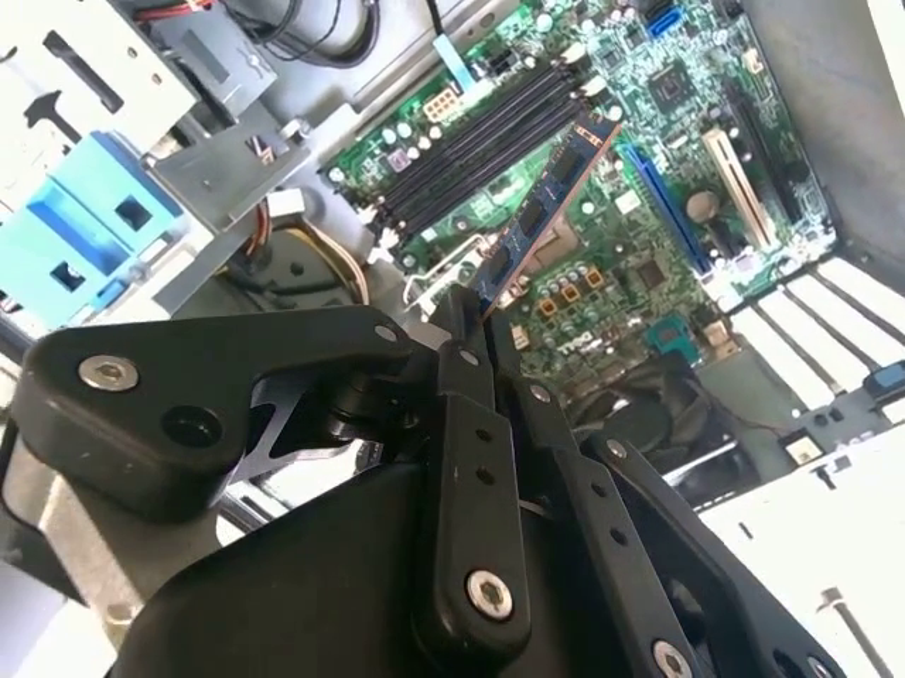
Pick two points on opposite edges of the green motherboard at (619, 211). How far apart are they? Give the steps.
Physical size ≈ 24.8 cm
Endpoints: (481, 41), (726, 342)
Size in pixels = √((726 − 481)² + (342 − 41)²) = 388 px
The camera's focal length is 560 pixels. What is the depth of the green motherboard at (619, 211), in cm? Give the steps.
Distance from the camera = focal length × physical size / size in pixels = 560 × 24.8 / 388 = 35.8 cm
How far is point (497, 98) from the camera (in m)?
0.32
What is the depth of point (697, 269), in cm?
37.0
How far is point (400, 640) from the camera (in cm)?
6.1
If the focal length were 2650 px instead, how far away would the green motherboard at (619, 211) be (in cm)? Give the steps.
Distance from the camera = focal length × physical size / size in pixels = 2650 × 24.8 / 388 = 169.4 cm
